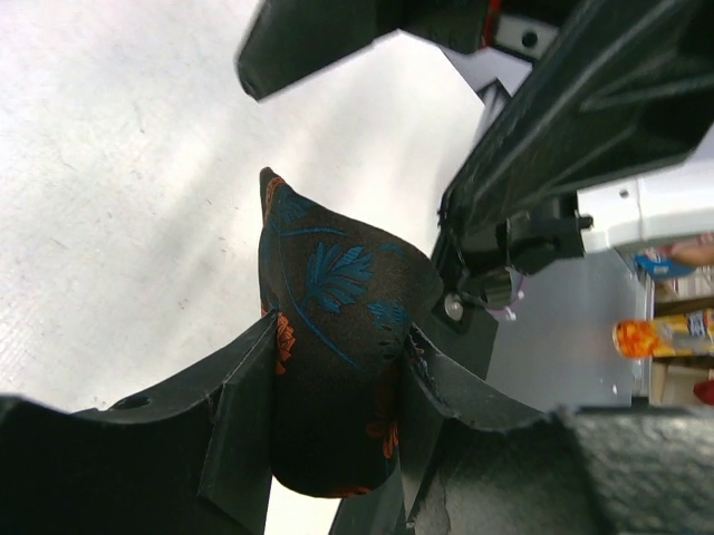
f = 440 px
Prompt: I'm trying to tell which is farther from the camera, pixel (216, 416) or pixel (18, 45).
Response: pixel (18, 45)

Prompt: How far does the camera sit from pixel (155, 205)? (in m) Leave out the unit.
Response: 0.316

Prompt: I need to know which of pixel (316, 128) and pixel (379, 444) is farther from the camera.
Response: pixel (316, 128)

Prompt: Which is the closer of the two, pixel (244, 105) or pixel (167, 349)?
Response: pixel (167, 349)

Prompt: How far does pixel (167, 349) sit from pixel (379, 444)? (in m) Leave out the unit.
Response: 0.230

